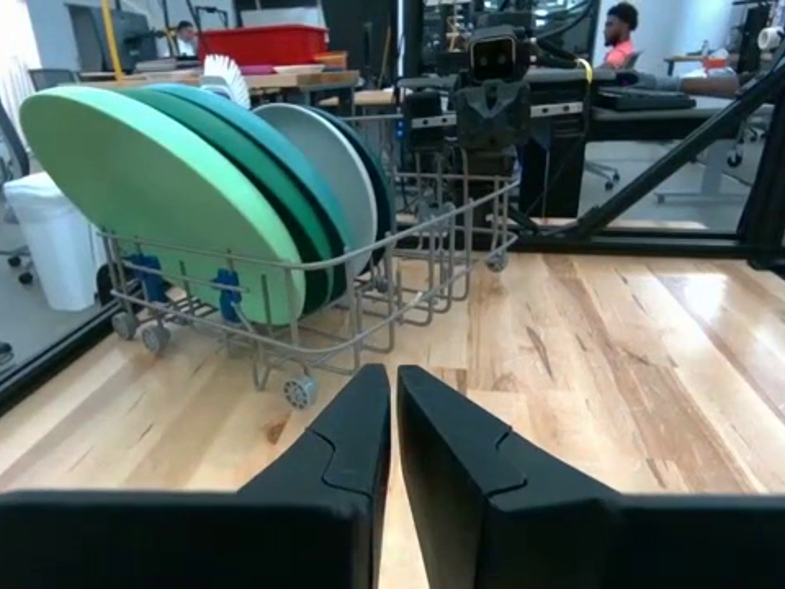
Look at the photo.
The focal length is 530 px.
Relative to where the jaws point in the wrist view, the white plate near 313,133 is 0.03m up.
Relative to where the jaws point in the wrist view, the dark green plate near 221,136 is 0.04m up.
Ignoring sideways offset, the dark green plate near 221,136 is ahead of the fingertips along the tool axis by 0.26m.
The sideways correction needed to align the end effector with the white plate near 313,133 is 0.04m to the left.
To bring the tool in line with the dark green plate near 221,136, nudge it left.
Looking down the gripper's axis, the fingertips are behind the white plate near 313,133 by 0.41m.
